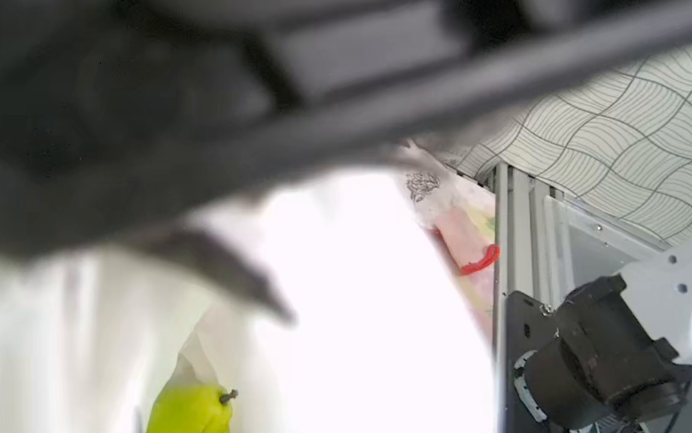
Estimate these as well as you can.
Input: I want to know how far the spot at 492,297 is from the camera.
A) 193.3 centimeters B) 60.2 centimeters C) 107.9 centimeters D) 33.6 centimeters
Output: B
Input: Is the spot at 555,131 farther from the camera than the spot at 630,342, or is it the other way around?
A) the spot at 555,131 B) the spot at 630,342
Output: A
Input: Estimate the distance from the camera to the spot at 514,369.
A) 88.3 centimeters B) 53.6 centimeters
Output: B
Input: Tell me the distance from the camera to the spot at 542,243.
A) 40.6 centimeters B) 69.6 centimeters
Output: B
Input: How far is the spot at 612,123 from me, looking through this camera?
A) 70.5 centimeters B) 190.6 centimeters C) 116.0 centimeters D) 42.9 centimeters
Output: A
